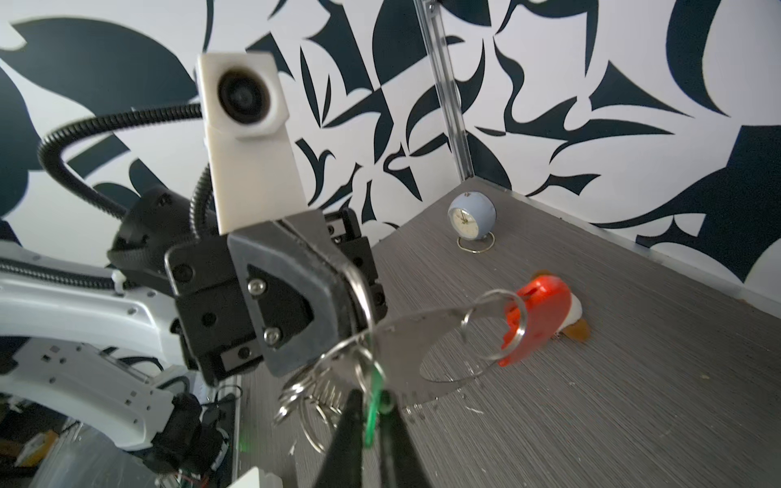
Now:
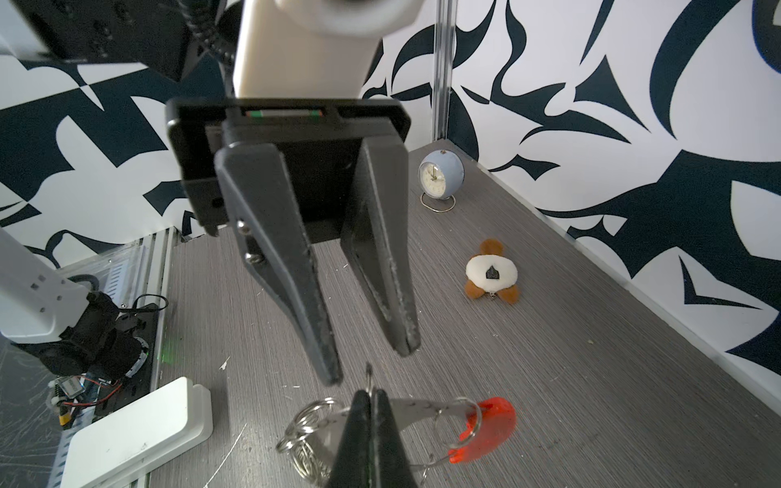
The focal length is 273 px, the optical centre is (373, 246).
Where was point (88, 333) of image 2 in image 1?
[175, 435]
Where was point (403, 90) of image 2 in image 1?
[421, 147]
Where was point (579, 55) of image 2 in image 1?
[581, 68]
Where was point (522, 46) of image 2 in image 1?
[521, 77]
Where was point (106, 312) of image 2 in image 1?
[190, 412]
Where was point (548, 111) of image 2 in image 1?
[568, 126]
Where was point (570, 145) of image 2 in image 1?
[604, 152]
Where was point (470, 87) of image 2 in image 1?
[483, 125]
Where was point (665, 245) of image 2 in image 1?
[773, 233]
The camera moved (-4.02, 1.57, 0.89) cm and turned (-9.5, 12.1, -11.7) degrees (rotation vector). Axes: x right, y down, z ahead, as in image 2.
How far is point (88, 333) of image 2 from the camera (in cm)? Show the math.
In image 1: (175, 435)
Lens distortion: small, but non-square pixels can throw off triangulation
Depth by eye ≈ 36.6 cm
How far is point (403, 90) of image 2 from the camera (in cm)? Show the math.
In image 1: (421, 147)
Lens distortion: small, but non-square pixels can throw off triangulation
Depth by eye ≈ 68.1 cm
